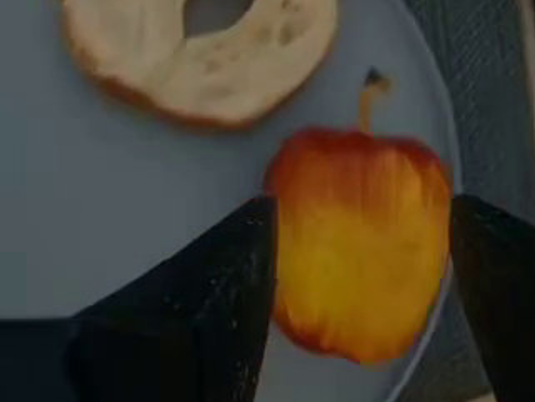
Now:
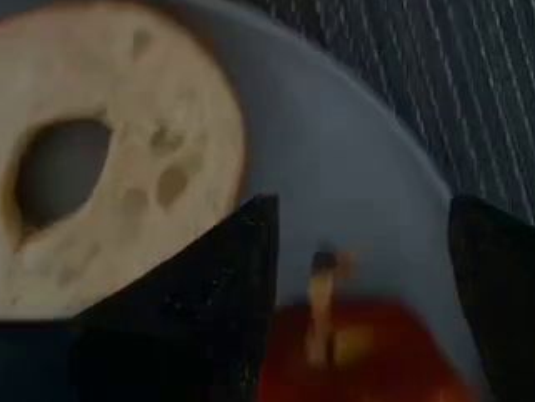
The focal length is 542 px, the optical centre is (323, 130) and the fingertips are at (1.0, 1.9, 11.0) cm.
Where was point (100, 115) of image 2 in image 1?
out of view
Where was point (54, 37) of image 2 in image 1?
out of view
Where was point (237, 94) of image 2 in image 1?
out of view
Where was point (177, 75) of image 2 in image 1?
out of view
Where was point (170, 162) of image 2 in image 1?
[290, 19]
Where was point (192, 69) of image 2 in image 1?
out of view
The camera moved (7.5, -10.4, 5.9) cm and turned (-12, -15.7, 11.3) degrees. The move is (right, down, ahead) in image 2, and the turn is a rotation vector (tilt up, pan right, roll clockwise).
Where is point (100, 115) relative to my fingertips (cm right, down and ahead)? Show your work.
In image 1: out of view, so can't triangulate
Estimated depth ~ 14.9 cm
Right of the camera = (x - centre x) * depth / focal length = (100 - 323) * 14.9 / 542 = -6.1 cm
Down from the camera = (y - centre y) * depth / focal length = (115 - 130) * 14.9 / 542 = -0.4 cm
From the fingertips = (right, down, depth) - fingertips = (-6.1, -0.4, 14.9) - (1.0, 1.9, 11.0) = (-7.1, -2.3, 3.9) cm
Between the fingers? no
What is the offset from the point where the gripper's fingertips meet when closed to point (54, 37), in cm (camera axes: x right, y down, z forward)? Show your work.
In image 1: out of view, so can't triangulate
Estimated depth ~ 14.4 cm
Right of the camera = (x - centre x) * depth / focal length = (54 - 323) * 14.4 / 542 = -7.1 cm
Down from the camera = (y - centre y) * depth / focal length = (37 - 130) * 14.4 / 542 = -2.5 cm
From the fingertips = (right, down, depth) - fingertips = (-7.1, -2.5, 14.4) - (1.0, 1.9, 11.0) = (-8.1, -4.4, 3.4) cm
Between the fingers? no
